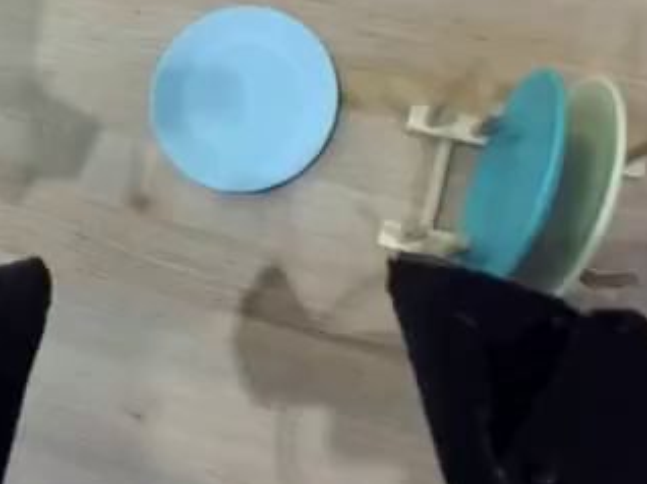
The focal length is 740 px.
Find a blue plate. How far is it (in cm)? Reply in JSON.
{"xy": [243, 84], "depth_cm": 45.4}
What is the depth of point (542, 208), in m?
0.311
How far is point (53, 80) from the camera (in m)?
0.485
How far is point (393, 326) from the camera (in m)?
0.428
